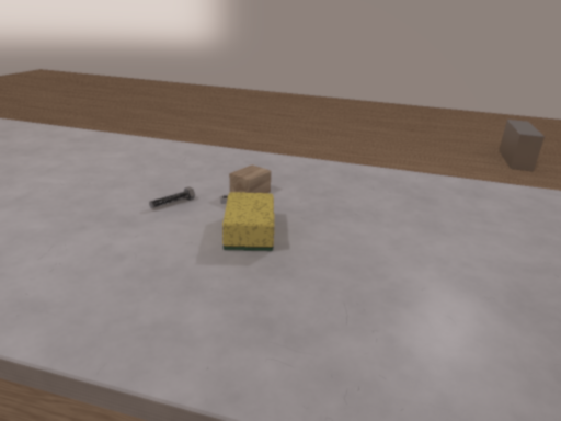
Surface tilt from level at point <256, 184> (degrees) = 90°
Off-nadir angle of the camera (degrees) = 64°
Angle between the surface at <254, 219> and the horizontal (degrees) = 2°
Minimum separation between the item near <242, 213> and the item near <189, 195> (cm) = 7.7 cm
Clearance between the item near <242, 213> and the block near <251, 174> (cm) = 4.7 cm
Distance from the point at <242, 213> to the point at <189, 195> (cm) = 15.0 cm
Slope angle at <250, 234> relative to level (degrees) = 90°
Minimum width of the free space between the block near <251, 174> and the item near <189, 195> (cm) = 5.6 cm
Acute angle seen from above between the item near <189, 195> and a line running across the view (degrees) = 44°
